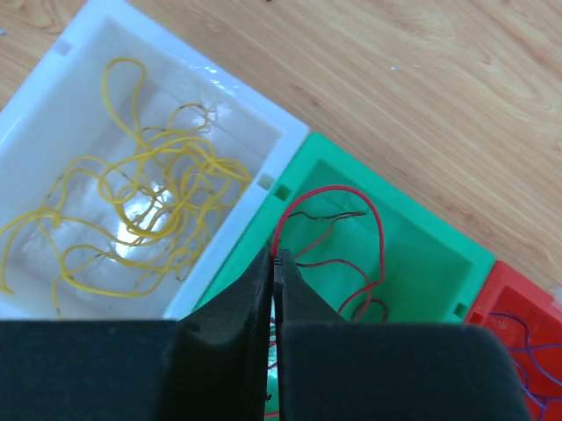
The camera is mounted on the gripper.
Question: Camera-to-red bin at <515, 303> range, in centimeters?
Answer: 21.5 cm

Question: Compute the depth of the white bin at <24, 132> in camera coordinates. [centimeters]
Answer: 17.5 cm

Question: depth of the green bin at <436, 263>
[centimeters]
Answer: 22.3 cm

